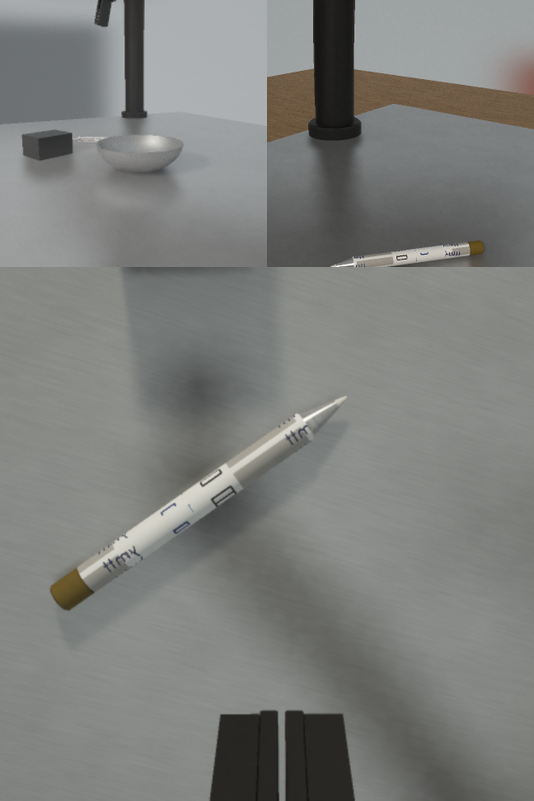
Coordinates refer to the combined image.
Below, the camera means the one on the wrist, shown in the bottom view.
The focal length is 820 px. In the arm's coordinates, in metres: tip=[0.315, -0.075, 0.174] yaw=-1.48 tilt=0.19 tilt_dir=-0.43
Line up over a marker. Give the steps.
Marker: pixel (192, 505)
Where the gripper would land: (226, 520)
Offset right in the image ≈ -0.014 m
Offset up in the image ≈ 0.008 m
Image right, in the arm's axes = (cos(yaw), sin(yaw)) = (cos(-1.48), sin(-1.48)) = (0.091, -0.996)
Image up, in the arm's axes = (-sin(yaw), cos(yaw)) = (0.996, 0.091)
Move = offset right × image right + offset up × image up = -0.014 × (0.091, -0.996) + 0.008 × (0.996, 0.091) = (0.007, 0.015) m
New position = tip + move = (0.315, -0.075) + (0.007, 0.015) = (0.322, -0.060) m
Distance to move = √(0.007² + 0.015²) = 0.017 m
Already lined up (within 0.02 m)? 0.017 < 0.02, so yes
